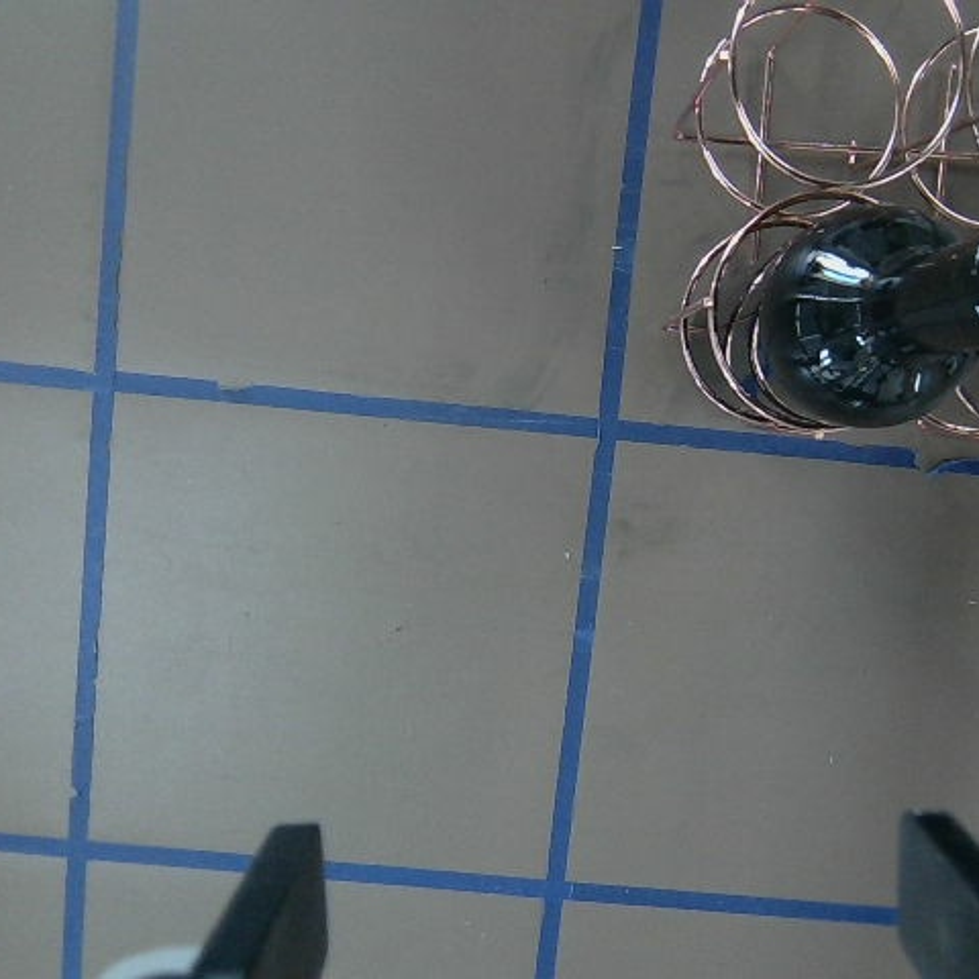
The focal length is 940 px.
Work out how far left or right the bottle at x=882, y=311 is from the claw. I need it in centimetres. Just the number. Count right as positive.
8.7
Suppose you drive the end effector forward by 21 cm. Would you still come up short of the bottle at x=882, y=311?
No
To point my fingers straight at the bottle at x=882, y=311, up or down in my image?
up
